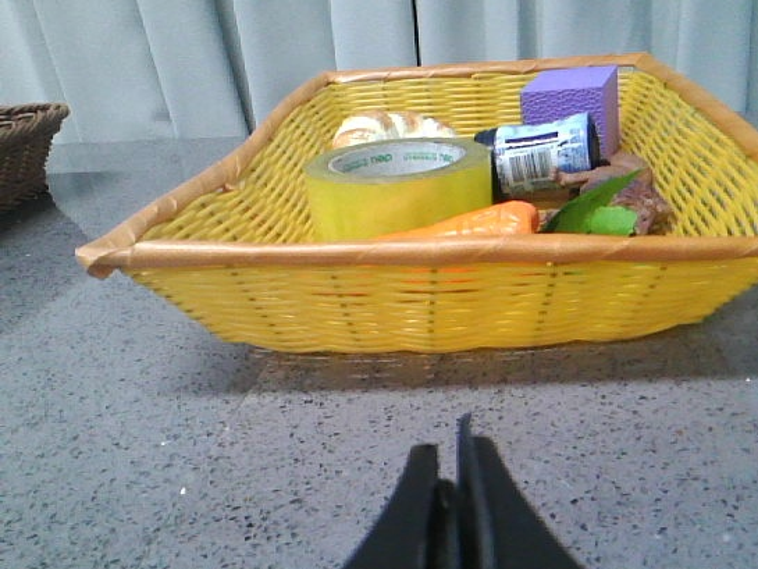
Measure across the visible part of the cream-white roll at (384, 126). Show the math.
True size ≈ 7.7 cm
Edges: (337, 131), (437, 121)
Apparent size = √((437 − 337)² + (131 − 121)²) = 100 px
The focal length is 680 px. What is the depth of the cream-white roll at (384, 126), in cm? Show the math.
Distance = focal length × true size / apparent size = 680 × 7.7 / 100 = 52.4 cm
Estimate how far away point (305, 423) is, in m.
0.273
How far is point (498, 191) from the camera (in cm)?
46.0
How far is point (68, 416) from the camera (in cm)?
29.0
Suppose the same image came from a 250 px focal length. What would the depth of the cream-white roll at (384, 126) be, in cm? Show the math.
Distance = focal length × true size / apparent size = 250 × 7.7 / 100 = 19.2 cm
